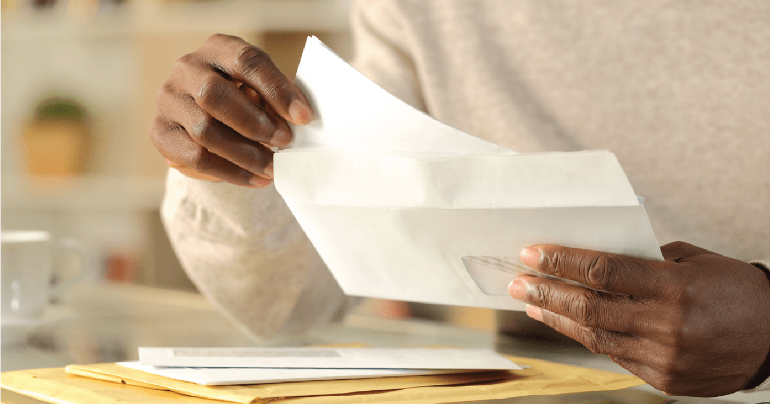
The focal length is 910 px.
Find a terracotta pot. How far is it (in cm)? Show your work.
Position in the image: (55, 147)
Opposite edges: (23, 147), (87, 146)
Apparent span = sqrt((87 - 23)**2 + (147 - 146)**2) = 64 px
Physical span ~ 12.3 cm
Depth = focal length * physical span / apparent span = 910 * 12.3 / 64 = 174.9 cm
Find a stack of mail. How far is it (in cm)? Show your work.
Position in the image: (309, 362)
Opposite edges: (124, 365), (518, 365)
Apparent span = 518 - 124 = 394 px
Physical span ~ 23.2 cm
Depth = focal length * physical span / apparent span = 910 * 23.2 / 394 = 53.6 cm
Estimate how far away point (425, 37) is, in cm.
96.0
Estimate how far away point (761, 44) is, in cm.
76.8
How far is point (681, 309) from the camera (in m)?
0.485
